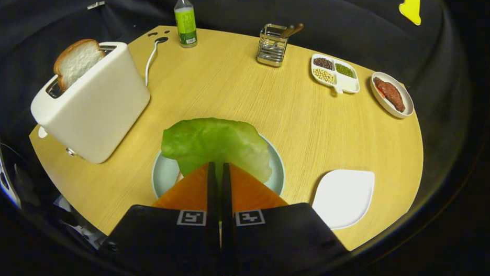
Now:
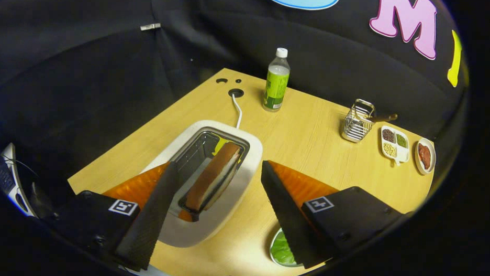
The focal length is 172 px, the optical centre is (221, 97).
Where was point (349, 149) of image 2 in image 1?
[265, 72]
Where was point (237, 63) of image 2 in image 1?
[170, 20]
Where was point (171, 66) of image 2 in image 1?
[118, 34]
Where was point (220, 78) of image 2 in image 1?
[152, 33]
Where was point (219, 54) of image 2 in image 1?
[154, 16]
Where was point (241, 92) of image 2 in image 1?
[165, 39]
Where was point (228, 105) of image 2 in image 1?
[153, 51]
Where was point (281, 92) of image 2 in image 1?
[189, 27]
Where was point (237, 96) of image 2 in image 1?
[161, 42]
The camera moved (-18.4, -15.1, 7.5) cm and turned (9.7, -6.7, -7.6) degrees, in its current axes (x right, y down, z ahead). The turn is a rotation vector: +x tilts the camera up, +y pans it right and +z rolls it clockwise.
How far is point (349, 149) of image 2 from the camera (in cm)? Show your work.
Match in image 1: (265, 72)
Lens distortion: too large to triangulate
Estimated depth ≈ 36.0 cm
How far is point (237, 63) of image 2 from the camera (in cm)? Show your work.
Match in image 1: (170, 20)
Lens distortion: too large to triangulate
Estimated depth ≈ 74.5 cm
